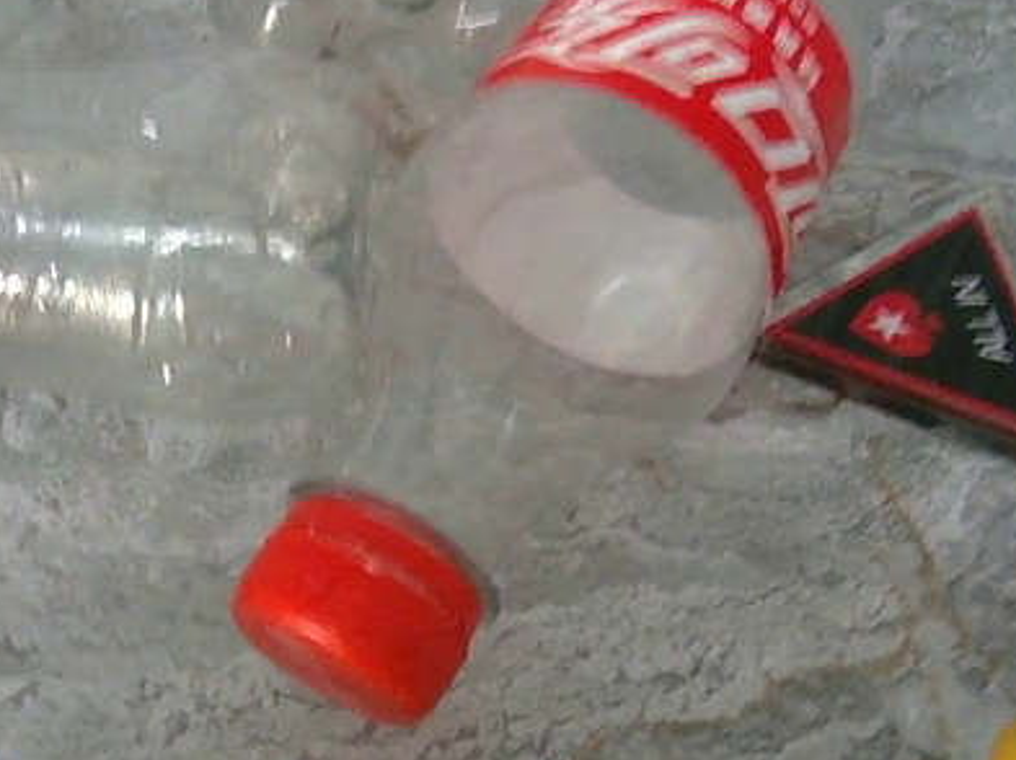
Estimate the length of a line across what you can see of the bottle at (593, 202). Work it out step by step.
Actual span ≈ 5.7 cm
Opposite edges: (473, 96), (752, 342)
Apparent span = √((752 - 473)² + (342 - 96)²) = 372 px
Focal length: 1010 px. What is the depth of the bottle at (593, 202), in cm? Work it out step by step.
Distance = focal length × actual span / apparent span = 1010 × 5.7 / 372 = 15.5 cm
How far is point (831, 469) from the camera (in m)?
0.182
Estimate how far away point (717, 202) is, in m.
0.144
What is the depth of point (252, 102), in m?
0.155
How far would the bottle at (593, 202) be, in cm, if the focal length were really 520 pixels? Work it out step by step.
Distance = focal length × actual span / apparent span = 520 × 5.7 / 372 = 8.0 cm
